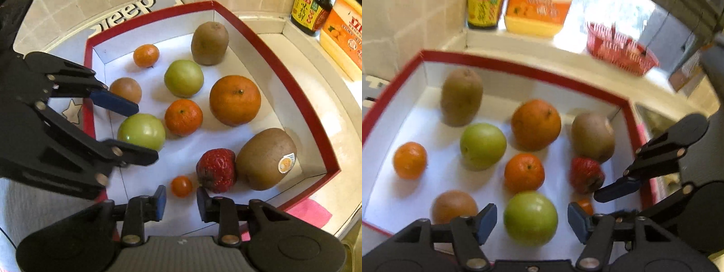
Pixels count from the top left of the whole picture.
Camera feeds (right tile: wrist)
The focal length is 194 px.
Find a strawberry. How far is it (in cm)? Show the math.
Pixel: (586, 174)
Endpoints: (584, 195), (589, 158)
Size in pixels = sqrt((589 - 584)^2 + (195 - 158)^2) = 37 px
Actual size ≈ 4.1 cm
Distance from the camera = focal length * actual size / size in pixels = 194 * 4.1 / 37 = 21.5 cm
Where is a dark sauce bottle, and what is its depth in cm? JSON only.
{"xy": [485, 2], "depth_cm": 30.0}
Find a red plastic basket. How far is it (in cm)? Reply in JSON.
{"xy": [620, 47], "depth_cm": 36.0}
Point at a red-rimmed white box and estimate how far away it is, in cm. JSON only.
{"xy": [505, 65], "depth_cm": 22.2}
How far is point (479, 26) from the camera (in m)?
0.356
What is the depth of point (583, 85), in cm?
23.5
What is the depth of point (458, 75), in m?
0.185
